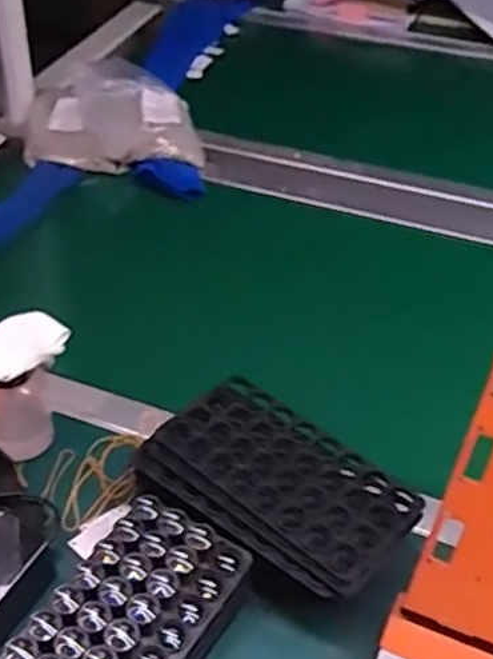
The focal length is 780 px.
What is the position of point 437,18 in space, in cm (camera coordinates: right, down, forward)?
(29.7, -48.4, 137.2)

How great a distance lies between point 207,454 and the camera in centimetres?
60.5

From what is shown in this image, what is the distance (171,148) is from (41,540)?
2.036ft

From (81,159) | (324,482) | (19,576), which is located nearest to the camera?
(19,576)

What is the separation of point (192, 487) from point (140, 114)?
24.32 inches

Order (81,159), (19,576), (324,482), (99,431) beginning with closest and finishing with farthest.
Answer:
(19,576) < (324,482) < (99,431) < (81,159)

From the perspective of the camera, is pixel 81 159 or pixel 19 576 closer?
pixel 19 576

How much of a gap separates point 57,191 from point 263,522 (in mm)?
562

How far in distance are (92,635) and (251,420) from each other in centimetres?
22.1

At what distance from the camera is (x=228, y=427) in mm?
622

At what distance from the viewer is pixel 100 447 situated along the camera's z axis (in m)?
0.679

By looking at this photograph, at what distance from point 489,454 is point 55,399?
0.375 m

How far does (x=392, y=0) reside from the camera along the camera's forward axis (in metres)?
1.373

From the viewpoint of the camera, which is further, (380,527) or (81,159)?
(81,159)

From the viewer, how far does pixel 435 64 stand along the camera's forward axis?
1.315m

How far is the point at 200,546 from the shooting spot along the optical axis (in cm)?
53.5

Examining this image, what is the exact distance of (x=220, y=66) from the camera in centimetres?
126.6

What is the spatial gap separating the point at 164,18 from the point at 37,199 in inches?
20.34

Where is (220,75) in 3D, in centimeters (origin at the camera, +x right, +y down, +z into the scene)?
(-4.5, -37.6, 125.3)

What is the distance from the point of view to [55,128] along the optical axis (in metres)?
1.041

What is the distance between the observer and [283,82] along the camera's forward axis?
1285 millimetres

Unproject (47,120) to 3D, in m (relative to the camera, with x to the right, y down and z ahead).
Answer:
(-0.270, -0.275, 1.075)
